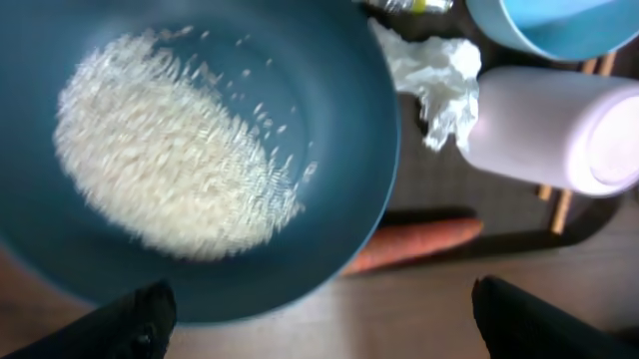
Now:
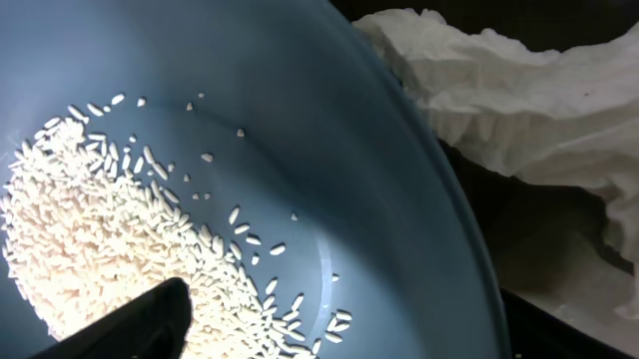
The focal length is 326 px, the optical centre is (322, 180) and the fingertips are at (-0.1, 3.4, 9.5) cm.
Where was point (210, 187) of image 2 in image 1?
[245, 90]
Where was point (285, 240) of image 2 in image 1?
[287, 122]
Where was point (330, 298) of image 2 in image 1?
[308, 156]
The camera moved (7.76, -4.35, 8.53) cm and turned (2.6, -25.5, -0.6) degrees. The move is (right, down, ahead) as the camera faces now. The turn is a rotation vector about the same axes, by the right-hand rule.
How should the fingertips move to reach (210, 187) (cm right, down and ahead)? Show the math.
Match in image 1: (245, 90)
Lens distortion: small
With the camera's turn undone = (245, 90) rotated by (-2.6, 25.5, 0.6) degrees = (393, 106)
Disparity in x = 393 − 210 = 183 px
Pixels from centre = 393 − 322 = 71 px
Depth = (focal length × move right − pixels from centre × move ahead) / disparity = (326 × 7.76 − 71 × 8.53) / 183 = (2529.76 − 605.63) / 183 = 1924.13 / 183 = 10.5 cm
Right of the camera = (x − centre x) × depth / focal length = (210 − 322) × 10.5 / 326 = -3.6 cm
Down from the camera = (y − centre y) × depth / focal length = (187 − 180) × 10.5 / 326 = 0.2 cm
Offset = (right, down, depth) − fingertips = (-3.6, 0.2, 10.5) − (-0.1, 3.4, 9.5) = (-3.5, -3.2, 1.0) cm
Between the fingers? no
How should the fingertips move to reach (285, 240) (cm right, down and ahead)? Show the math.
Match in image 1: (287, 122)
Lens distortion: small
With the camera's turn undone = (287, 122) rotated by (-2.6, 25.5, 0.6) degrees = (437, 135)
Disparity in x = 437 − 285 = 152 px
Pixels from centre = 437 − 322 = 115 px
Depth = (focal length × move right − pixels from centre × move ahead) / disparity = (326 × 7.76 − 115 × 8.53) / 152 = (2529.76 − 980.95) / 152 = 1548.81 / 152 = 10.2 cm
Right of the camera = (x − centre x) × depth / focal length = (285 − 322) × 10.2 / 326 = -1.2 cm
Down from the camera = (y − centre y) × depth / focal length = (240 − 180) × 10.2 / 326 = 1.9 cm
Offset = (right, down, depth) − fingertips = (-1.2, 1.9, 10.2) − (-0.1, 3.4, 9.5) = (-1.1, -1.5, 0.7) cm
Between the fingers? maybe
